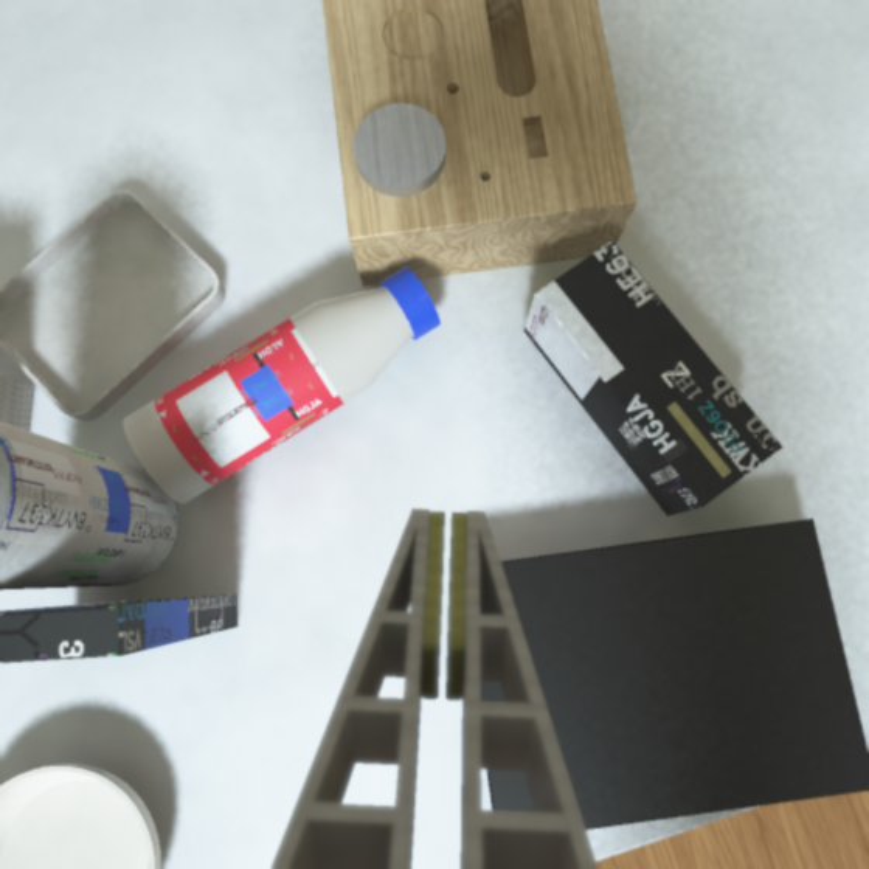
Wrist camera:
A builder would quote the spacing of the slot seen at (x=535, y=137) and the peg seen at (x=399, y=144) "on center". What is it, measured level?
5.7 centimetres
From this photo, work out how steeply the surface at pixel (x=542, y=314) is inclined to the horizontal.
89 deg
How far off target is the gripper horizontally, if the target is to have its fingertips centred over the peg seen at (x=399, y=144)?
17.0 centimetres
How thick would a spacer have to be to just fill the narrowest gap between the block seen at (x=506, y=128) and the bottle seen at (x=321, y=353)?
0.4 centimetres
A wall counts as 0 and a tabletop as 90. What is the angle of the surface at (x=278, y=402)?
54 deg
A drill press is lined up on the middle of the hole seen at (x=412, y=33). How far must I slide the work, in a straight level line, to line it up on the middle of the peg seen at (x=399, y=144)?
5.9 centimetres
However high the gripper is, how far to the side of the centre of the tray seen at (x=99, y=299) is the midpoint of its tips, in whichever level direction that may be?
20.3 centimetres
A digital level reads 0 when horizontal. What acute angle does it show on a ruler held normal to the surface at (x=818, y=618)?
90 deg
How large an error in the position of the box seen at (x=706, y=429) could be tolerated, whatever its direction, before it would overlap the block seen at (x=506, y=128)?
1.4 centimetres
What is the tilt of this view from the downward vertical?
11 deg
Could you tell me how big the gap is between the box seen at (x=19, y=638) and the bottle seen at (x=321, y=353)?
4.0 centimetres
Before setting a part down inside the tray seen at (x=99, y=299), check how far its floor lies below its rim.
0.9 centimetres
